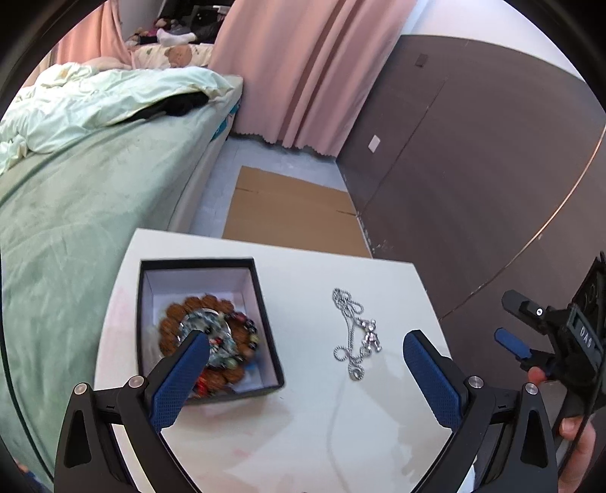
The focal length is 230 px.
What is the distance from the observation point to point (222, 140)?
985 millimetres

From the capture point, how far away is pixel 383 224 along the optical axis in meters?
1.051

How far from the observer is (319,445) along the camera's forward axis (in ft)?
0.555

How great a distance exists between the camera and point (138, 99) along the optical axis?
0.381 metres

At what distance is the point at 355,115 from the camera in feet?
4.350

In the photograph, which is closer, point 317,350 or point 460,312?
point 317,350

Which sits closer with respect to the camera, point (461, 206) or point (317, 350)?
point (317, 350)

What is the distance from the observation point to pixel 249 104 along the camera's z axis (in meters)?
1.215

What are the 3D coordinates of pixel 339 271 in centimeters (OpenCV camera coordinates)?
(4.8, 1.1, 31.9)

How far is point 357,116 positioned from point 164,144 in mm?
1391

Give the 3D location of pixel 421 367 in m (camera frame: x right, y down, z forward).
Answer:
(0.049, 0.044, 0.082)

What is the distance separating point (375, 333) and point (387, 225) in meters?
0.849

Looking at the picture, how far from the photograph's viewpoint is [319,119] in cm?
133.7

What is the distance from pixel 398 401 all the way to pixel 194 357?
9.41 inches

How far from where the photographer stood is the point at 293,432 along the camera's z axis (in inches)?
6.77

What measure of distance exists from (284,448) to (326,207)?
117.0 centimetres

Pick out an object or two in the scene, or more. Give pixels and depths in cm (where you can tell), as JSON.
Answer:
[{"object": "black open box", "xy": [205, 326]}, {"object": "dark brown wall", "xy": [474, 171], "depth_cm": 57.9}, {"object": "green-covered bed", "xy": [76, 209]}, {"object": "small bear charm", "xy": [371, 335], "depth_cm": 26.4}, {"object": "white table", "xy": [303, 417], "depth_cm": 18.5}]

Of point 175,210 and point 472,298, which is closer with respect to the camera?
point 175,210
